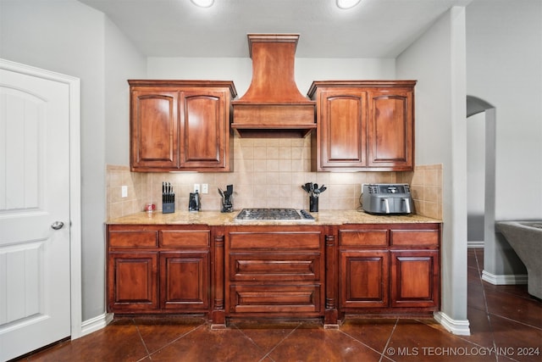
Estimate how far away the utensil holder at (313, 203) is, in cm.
258.4
